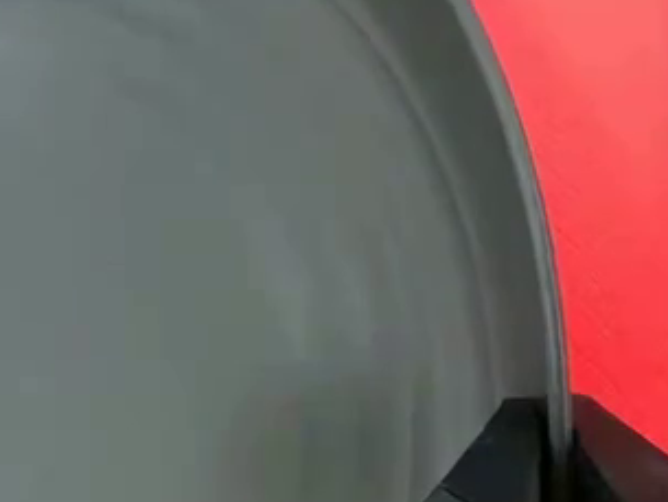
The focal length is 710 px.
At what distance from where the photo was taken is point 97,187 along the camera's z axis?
16.8 centimetres

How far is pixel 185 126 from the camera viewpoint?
16.1 cm

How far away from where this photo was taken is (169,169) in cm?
16.2

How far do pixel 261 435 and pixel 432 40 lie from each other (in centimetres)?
8.4

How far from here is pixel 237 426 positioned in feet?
0.496

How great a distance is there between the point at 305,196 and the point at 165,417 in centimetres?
5.6

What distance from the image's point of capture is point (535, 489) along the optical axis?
7.1 cm

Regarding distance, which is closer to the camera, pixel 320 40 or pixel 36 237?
pixel 320 40

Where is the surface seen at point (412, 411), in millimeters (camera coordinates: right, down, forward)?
(15, 30, 133)

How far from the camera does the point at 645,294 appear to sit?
5.73 inches

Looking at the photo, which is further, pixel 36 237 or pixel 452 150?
pixel 36 237

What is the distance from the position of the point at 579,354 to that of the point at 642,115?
0.055m

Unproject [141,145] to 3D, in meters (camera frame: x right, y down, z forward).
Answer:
(-0.040, -0.022, 0.165)

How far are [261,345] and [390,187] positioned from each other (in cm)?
4.3

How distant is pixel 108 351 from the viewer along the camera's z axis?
16.4 centimetres

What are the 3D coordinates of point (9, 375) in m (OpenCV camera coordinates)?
(-0.070, 0.028, 0.172)

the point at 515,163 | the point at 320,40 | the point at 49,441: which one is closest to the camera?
the point at 515,163

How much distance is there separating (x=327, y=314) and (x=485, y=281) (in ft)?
0.120

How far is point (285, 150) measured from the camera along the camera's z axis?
0.490 feet

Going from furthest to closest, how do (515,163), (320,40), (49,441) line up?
(49,441) > (320,40) > (515,163)

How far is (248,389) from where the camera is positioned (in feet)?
0.496

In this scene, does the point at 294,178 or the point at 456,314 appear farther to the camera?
the point at 294,178

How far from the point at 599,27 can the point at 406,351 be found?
8.6cm
